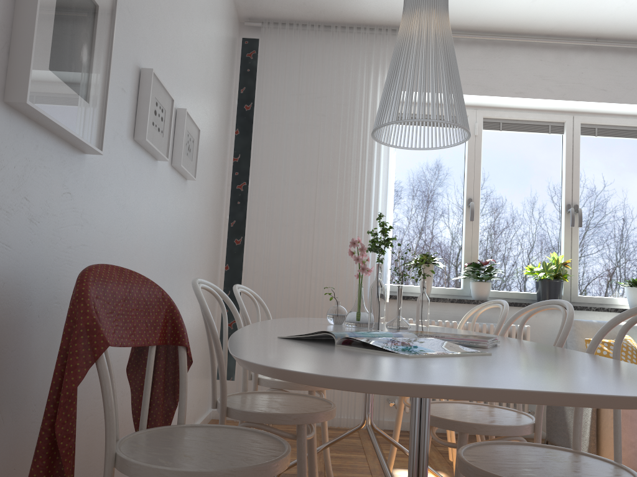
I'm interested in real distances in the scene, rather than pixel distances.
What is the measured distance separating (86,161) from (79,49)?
0.33 m

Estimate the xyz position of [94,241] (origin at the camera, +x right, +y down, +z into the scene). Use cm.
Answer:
(-70, -2, 171)

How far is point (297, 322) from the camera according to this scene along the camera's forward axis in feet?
7.24

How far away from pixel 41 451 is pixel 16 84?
2.59 ft

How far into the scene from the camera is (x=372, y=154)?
13.0 ft

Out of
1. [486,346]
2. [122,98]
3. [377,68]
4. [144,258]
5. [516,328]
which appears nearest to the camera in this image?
[486,346]

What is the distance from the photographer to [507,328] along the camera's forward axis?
2127 millimetres

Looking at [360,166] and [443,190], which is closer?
[360,166]

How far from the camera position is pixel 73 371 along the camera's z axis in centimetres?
114

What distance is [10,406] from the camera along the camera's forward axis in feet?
4.25

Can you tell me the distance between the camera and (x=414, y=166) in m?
4.29

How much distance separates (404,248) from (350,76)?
1.34m

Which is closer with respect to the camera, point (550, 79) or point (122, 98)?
point (122, 98)

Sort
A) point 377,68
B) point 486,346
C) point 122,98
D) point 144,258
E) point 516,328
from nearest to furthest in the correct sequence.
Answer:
point 486,346
point 122,98
point 144,258
point 516,328
point 377,68

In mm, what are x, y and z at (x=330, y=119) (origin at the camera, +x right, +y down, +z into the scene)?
(83, -931, 3990)

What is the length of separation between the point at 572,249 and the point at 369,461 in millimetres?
2331

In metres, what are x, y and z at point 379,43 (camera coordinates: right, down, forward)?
(0.45, -1.50, 4.04)

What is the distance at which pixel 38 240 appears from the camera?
1.37 m

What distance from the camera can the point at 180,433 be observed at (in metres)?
1.39

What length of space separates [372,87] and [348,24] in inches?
19.8

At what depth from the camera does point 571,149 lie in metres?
4.27

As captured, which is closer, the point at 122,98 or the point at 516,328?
the point at 122,98

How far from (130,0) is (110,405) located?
141 centimetres
